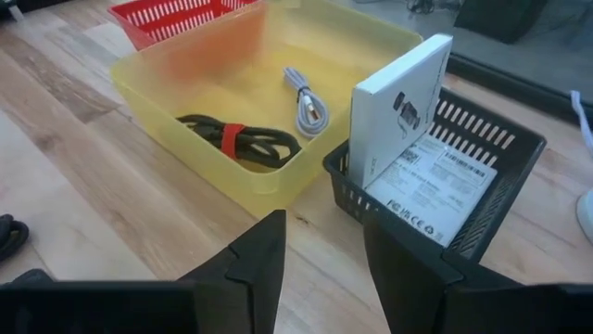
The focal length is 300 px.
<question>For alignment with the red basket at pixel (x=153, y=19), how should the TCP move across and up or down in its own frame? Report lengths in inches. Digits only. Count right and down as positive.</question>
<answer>[-7.7, -3.9]</answer>
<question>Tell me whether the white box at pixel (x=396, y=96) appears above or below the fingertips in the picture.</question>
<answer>Above</answer>
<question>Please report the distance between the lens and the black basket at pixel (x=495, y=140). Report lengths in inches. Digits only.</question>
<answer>10.4</answer>
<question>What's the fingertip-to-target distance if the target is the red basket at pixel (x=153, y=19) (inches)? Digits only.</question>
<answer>15.3</answer>
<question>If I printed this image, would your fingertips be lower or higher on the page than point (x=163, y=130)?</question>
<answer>Lower</answer>
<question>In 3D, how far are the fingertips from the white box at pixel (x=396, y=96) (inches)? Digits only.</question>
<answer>5.1</answer>
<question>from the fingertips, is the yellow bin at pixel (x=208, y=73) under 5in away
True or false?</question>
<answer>False</answer>
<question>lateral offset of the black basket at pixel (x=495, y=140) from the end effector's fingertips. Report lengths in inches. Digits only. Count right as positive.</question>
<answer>+6.4</answer>
